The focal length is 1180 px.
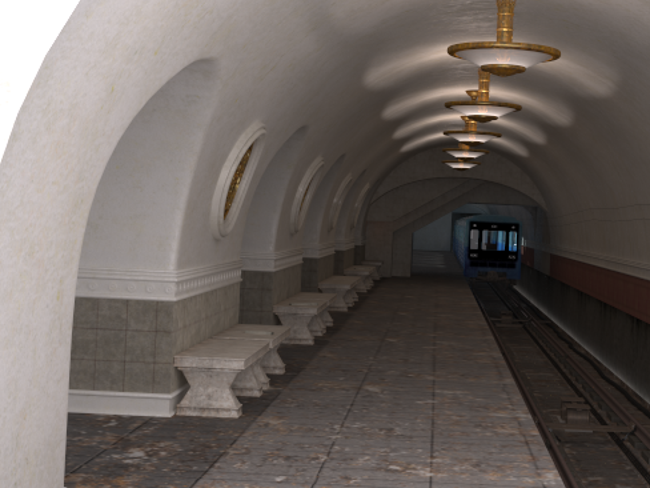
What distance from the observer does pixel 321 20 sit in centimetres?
1026

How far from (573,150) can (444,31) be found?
9.35 metres

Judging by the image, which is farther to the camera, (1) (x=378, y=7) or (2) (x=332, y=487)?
(1) (x=378, y=7)

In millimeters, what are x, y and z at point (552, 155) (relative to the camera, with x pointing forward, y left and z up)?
(25496, -4964, 1934)

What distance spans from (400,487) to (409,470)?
1.81 ft

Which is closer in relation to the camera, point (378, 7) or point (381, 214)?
point (378, 7)

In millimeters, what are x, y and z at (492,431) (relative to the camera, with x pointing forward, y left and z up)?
(9941, -1410, -1577)

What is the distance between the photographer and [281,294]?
17.1 meters

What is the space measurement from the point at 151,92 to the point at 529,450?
13.2ft

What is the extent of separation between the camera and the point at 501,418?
10.6 m

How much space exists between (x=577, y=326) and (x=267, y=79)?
63.1 ft

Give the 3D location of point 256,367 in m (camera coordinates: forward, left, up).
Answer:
(11.93, 0.68, -1.23)

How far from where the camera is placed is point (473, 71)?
17362 millimetres

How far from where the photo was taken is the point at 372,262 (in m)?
34.4

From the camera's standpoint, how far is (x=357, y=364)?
14.2 metres

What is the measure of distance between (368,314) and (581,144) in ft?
16.3

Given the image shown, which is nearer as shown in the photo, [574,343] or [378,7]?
[378,7]

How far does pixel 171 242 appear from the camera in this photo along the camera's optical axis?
10137mm

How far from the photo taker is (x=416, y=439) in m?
9.48

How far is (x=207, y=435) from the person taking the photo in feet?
30.8

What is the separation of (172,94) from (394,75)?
22.8 feet

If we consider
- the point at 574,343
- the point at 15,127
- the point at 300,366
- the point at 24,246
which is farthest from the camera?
the point at 574,343

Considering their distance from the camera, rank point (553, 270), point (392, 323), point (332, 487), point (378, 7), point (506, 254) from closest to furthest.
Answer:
point (332, 487) → point (378, 7) → point (392, 323) → point (553, 270) → point (506, 254)
